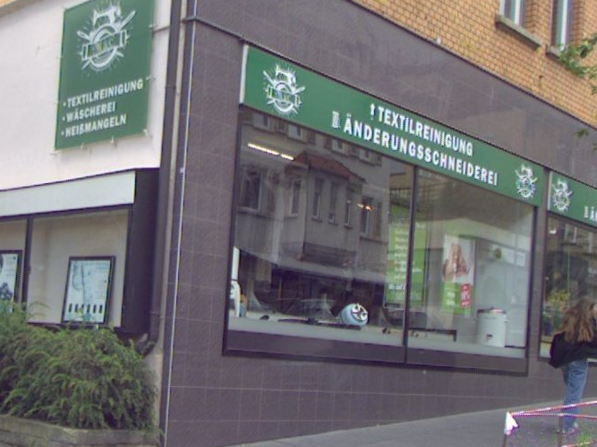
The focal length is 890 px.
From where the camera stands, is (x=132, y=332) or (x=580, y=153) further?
(x=580, y=153)

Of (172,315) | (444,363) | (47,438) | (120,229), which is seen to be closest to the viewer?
(47,438)

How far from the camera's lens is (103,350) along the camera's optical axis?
26.4 ft

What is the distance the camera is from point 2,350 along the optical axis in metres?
7.99

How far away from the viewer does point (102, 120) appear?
8934mm

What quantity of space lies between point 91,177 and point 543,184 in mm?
7388

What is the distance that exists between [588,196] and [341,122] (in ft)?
20.1

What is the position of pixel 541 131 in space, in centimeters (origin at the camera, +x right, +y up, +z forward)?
(331, 119, 1365)

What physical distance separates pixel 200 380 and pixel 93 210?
196cm

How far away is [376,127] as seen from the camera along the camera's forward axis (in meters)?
10.4

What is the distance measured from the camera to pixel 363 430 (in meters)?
9.69

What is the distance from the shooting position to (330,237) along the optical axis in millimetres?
10361

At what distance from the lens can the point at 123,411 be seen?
7.58 meters

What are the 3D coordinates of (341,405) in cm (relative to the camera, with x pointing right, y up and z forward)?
(46, -191, 983)

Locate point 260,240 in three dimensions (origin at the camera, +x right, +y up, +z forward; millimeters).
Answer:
(-464, -195, 10602)

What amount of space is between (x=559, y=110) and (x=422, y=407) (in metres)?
5.12

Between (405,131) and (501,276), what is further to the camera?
(501,276)

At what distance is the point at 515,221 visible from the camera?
13795mm

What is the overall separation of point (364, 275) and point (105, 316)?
18.7 ft

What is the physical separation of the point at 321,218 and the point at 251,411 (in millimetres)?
2476

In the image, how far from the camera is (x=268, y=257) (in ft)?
35.0

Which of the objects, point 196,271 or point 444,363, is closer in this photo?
point 196,271

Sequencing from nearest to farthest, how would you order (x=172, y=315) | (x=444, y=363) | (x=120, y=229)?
(x=172, y=315) → (x=120, y=229) → (x=444, y=363)
